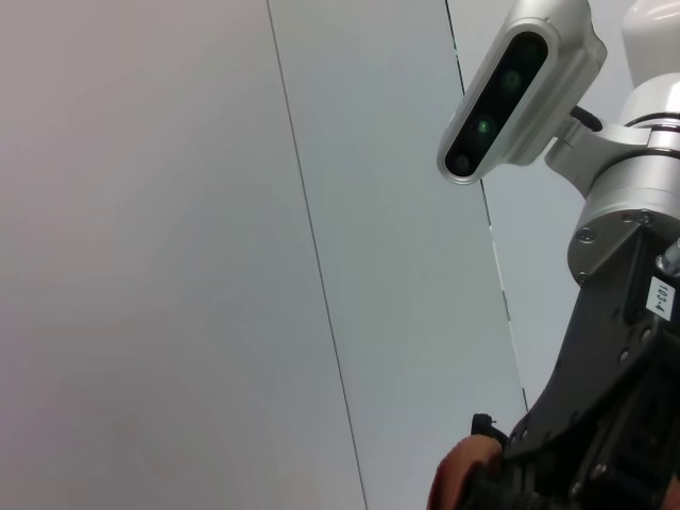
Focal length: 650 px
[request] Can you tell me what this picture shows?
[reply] Part of a white robot arm with a camera and a black gripper attached is seen in front of a plain, pale panelled surface.
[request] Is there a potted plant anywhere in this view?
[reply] No, there is no potted plant in view.
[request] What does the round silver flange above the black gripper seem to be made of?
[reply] It seems to be made of metal.
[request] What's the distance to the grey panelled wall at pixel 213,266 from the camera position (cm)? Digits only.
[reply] 56.1
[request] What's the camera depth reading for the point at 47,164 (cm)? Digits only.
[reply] 46.5
